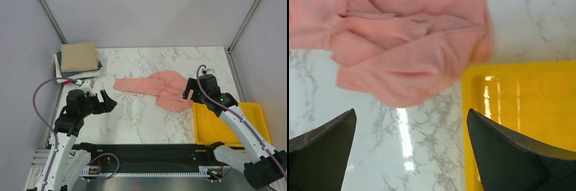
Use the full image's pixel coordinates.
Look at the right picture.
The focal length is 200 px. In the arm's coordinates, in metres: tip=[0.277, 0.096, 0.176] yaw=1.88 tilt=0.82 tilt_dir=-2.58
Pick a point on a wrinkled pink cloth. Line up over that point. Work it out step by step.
Wrinkled pink cloth: pixel (404, 41)
Where the gripper would land: (438, 93)
Offset right in the image: about -0.045 m
Offset up in the image: about 0.075 m
Image right, in the arm's axes = (cos(yaw), sin(yaw)) = (cos(1.88), sin(1.88)) = (-0.304, 0.953)
Image up, in the arm's axes = (-sin(yaw), cos(yaw)) = (-0.953, -0.304)
Move = offset right * image right + offset up * image up = -0.045 * (-0.304, 0.953) + 0.075 * (-0.953, -0.304) = (-0.058, -0.066) m
Goal = tip + move = (0.277, 0.096) + (-0.058, -0.066) = (0.219, 0.030) m
Distance to move = sqrt((-0.058)^2 + (-0.066)^2) = 0.088 m
Already lined up (within 0.02 m)? 0.088 >= 0.02, so no
